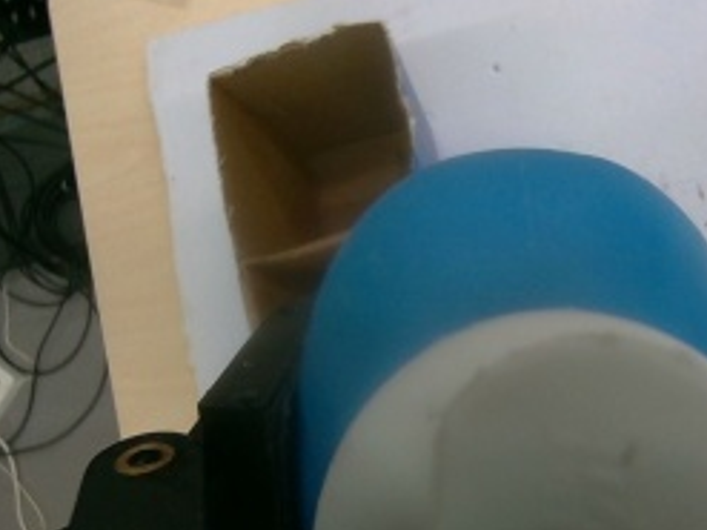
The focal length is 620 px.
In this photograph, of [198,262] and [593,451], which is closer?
[593,451]

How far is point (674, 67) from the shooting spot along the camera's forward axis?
0.423 metres

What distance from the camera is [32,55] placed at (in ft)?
4.426

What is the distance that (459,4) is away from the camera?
470mm

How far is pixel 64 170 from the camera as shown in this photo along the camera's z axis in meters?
1.308

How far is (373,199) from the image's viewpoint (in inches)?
18.60

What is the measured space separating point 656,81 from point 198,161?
1.168ft

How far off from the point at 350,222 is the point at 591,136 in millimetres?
188

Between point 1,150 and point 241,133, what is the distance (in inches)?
46.56

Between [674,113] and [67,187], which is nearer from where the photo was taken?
[674,113]

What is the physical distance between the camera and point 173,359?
53.3 centimetres

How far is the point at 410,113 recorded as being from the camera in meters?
0.314

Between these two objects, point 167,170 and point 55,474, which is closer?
point 167,170

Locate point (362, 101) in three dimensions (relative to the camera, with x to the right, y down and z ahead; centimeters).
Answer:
(0.7, -10.4, 40.8)

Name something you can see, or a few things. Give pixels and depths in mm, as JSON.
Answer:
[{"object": "white cap", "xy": [568, 479], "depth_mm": 51}]

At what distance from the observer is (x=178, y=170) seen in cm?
52.9

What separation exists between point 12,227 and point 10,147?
15.9 centimetres

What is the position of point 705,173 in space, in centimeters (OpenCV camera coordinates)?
(24.8, -6.6, 41.2)
